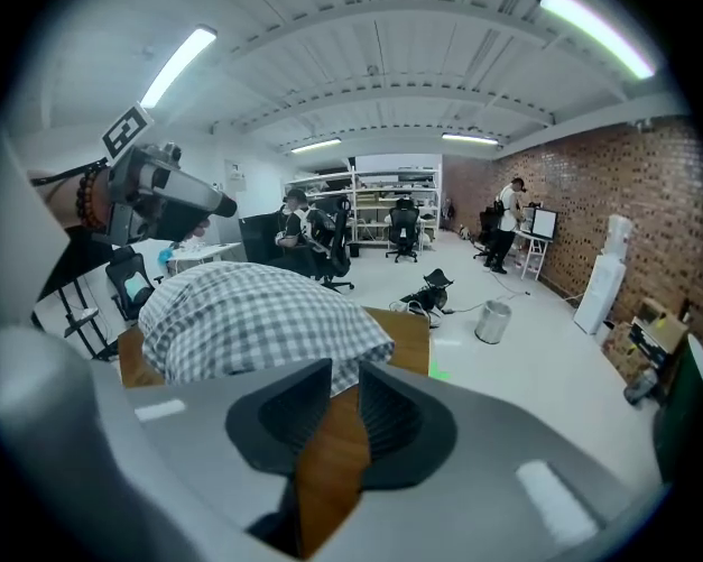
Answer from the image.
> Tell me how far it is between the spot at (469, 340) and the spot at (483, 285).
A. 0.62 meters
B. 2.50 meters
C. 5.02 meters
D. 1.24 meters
D
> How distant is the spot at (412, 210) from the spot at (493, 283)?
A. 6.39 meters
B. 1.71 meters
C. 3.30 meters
B
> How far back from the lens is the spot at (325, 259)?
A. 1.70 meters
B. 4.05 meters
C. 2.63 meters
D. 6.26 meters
A
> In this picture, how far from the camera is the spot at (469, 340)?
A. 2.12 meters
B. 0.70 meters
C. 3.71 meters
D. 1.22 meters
D
